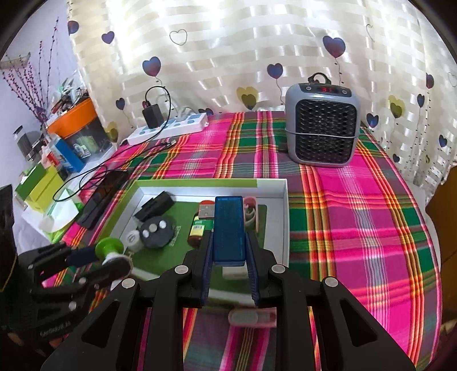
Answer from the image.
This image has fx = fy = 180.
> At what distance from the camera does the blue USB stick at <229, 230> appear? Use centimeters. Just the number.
12.0
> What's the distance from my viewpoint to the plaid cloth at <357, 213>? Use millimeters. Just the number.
186
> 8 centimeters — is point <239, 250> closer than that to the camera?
no
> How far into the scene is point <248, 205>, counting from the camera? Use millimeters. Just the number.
215
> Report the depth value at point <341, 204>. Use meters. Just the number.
0.202
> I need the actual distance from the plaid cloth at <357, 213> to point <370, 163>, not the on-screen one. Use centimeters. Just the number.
13.8
